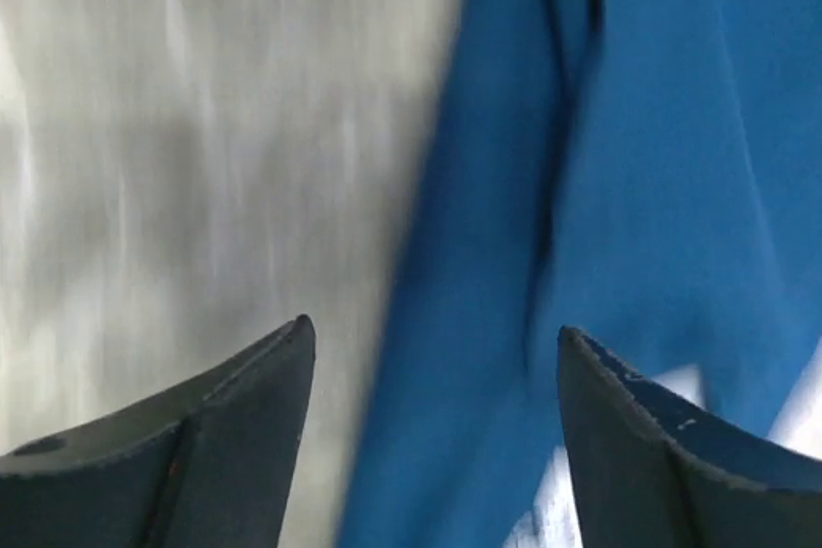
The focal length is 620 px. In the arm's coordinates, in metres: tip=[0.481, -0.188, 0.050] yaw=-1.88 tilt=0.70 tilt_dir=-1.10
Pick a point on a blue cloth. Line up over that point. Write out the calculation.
Blue cloth: pixel (702, 68)
Where the gripper would land: (386, 293)
Offset right in the picture ≈ 0.107 m
Offset up in the picture ≈ 0.055 m
Picture right, in the arm's axes = (cos(yaw), sin(yaw)) = (cos(-1.88), sin(-1.88)) = (-0.304, -0.953)
Picture up, in the arm's axes = (-sin(yaw), cos(yaw)) = (0.953, -0.304)
Move = offset right × picture right + offset up × picture up = 0.107 × (-0.304, -0.953) + 0.055 × (0.953, -0.304) = (0.020, -0.119) m
Target = tip + move = (0.481, -0.188) + (0.020, -0.119) = (0.501, -0.307) m
Distance to move = √(0.020² + (-0.119)²) = 0.121 m
Lined up before the move (within 0.02 m)? 0.121 ≥ 0.02, so no
